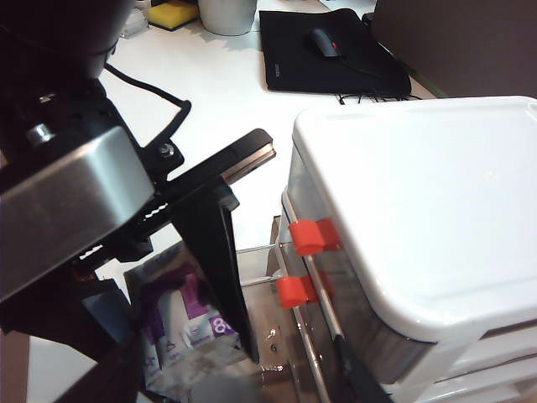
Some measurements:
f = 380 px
The purple-printed pack at 181,323 is how far from the camera in inches? Format: JSON
Answer:
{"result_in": 7.0}
Where does the purple-printed pack at 181,323 sit laterally compared with the fingertips in inches? Format: JSON Positive means right.
Answer:
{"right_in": -1.4}
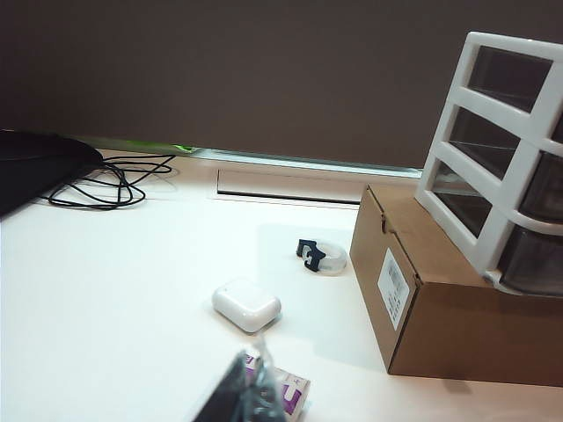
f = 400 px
The napkin pack at 285,390 is how far from the camera in inches? Format: JSON
Answer:
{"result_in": 9.8}
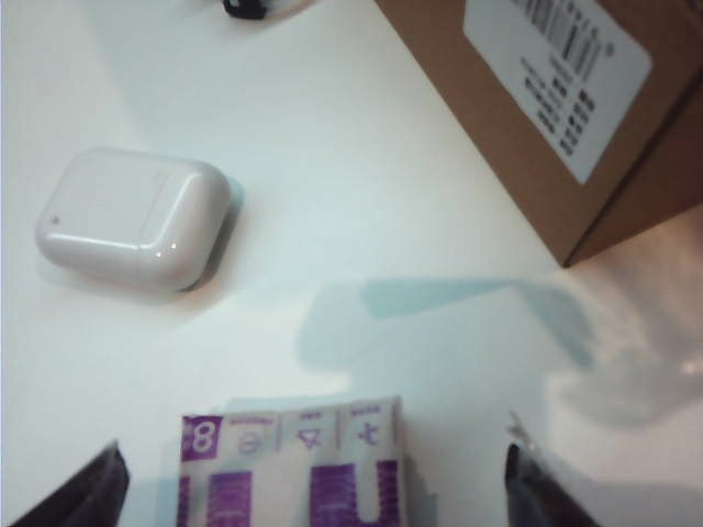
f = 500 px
The small white oval case at 133,220 is how far from the camera in inches? Format: JSON
Answer:
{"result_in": 5.7}
